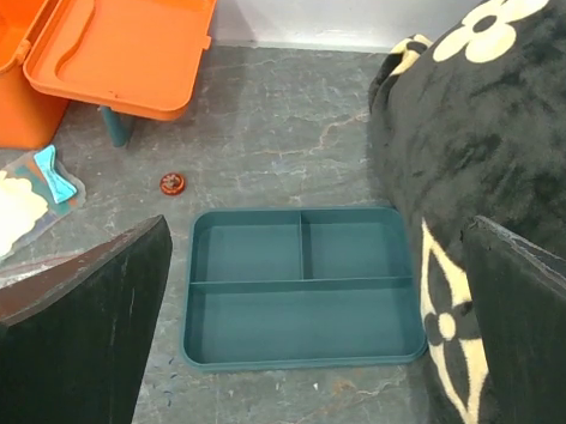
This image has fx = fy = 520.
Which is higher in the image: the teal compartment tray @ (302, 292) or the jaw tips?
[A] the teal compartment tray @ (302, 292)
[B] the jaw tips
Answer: [B] the jaw tips
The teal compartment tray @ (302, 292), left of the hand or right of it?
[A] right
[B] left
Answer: [B] left
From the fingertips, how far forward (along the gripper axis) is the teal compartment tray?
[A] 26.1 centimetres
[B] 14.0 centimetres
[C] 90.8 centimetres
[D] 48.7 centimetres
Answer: [B] 14.0 centimetres
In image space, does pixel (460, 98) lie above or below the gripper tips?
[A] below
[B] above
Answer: [B] above
